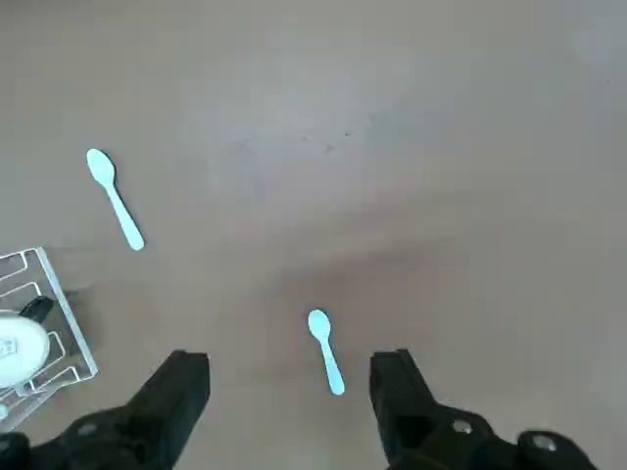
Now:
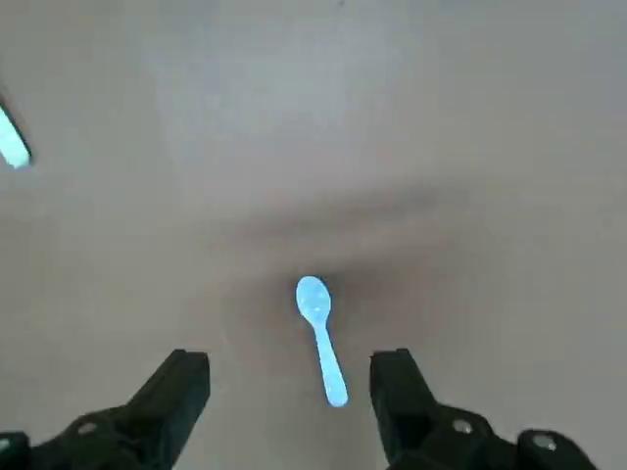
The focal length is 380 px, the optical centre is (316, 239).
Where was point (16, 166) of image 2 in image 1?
[136, 250]
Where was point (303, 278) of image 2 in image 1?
[312, 311]
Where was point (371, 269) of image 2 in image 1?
[355, 303]
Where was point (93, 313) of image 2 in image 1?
[178, 338]
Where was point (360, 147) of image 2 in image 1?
[343, 229]
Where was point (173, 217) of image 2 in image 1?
[230, 276]
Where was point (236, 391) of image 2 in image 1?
[271, 386]
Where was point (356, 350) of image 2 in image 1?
[348, 355]
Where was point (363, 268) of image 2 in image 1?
[350, 303]
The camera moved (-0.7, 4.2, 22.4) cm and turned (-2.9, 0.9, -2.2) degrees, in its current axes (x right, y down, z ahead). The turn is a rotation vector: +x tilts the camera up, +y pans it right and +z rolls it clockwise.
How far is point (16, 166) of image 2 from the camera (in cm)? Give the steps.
Same point in image 1: (136, 250)
Lens distortion: small
Corrected for the turn = (136, 250) rotated by (2.9, -0.9, 2.2) degrees = (129, 224)
Disparity in x = 129 - 16 = 113 px
Pixels from centre = 129 - 316 = -187 px
Depth = (focal length × move right - pixels from centre × move ahead) / disparity = (380 × (-0.7) - (-187) × 22.4) / 113 = (-266 - (-4188.8)) / 113 = 3922.8 / 113 = 34.7 cm
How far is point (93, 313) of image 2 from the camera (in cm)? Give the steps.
Same point in image 1: (178, 338)
Lens distortion: small
Corrected for the turn = (178, 338) rotated by (2.9, -0.9, 2.2) degrees = (170, 313)
Disparity in x = 170 - 93 = 77 px
Pixels from centre = 170 - 316 = -146 px
Depth = (focal length × move right - pixels from centre × move ahead) / disparity = (380 × (-0.7) - (-146) × 22.4) / 77 = (-266 - (-3270.4)) / 77 = 3004.4 / 77 = 39.0 cm
